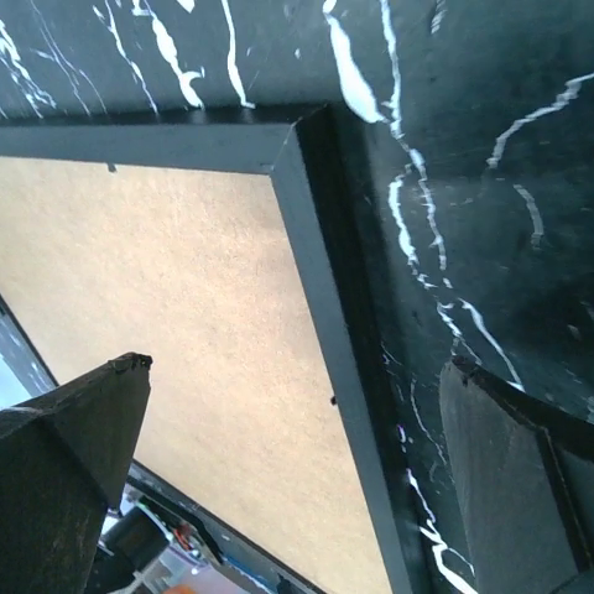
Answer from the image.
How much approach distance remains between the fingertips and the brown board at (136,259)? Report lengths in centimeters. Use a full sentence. The brown board at (136,259) lies ahead of the gripper tips, along the gripper axis, by 10.4 cm.
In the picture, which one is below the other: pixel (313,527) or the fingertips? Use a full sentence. In the picture, pixel (313,527) is below the fingertips.
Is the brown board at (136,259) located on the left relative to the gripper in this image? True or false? true
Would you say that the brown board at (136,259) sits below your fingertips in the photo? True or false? False.
